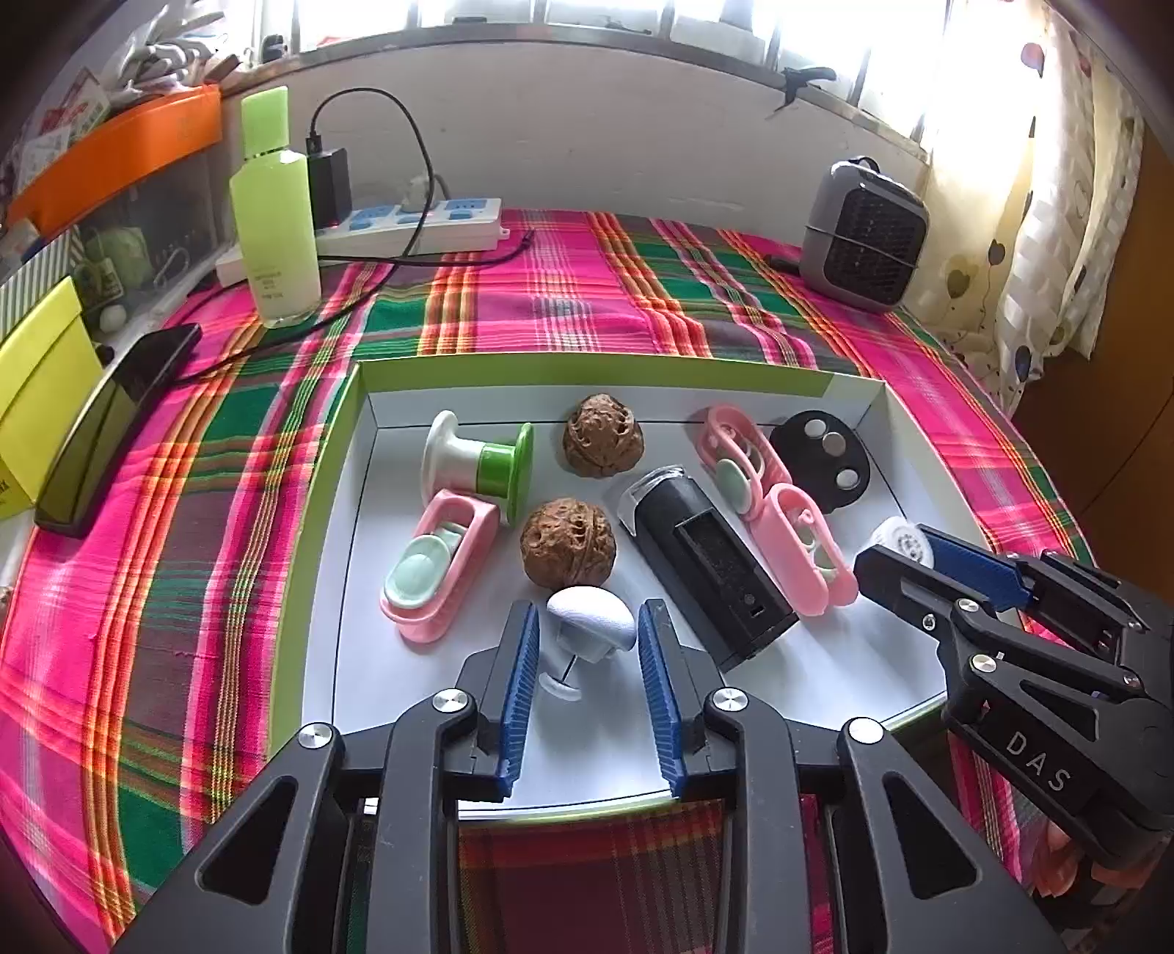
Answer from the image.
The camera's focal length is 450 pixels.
Counting objects from the left edge of the photo, would the black disc be counted before the white knob?
a: yes
b: no
b

If the arm picks up the green-and-white spool and sets it down on the black disc, is its sideways motion in the image leftward?
a: no
b: yes
a

If you set aside whichever of the black disc and the white knob is farther from the camera, is the black disc what remains?
a: yes
b: no
b

If y grows downward from the top of the photo, does the white knob have a smaller y than the black disc?
a: no
b: yes
a

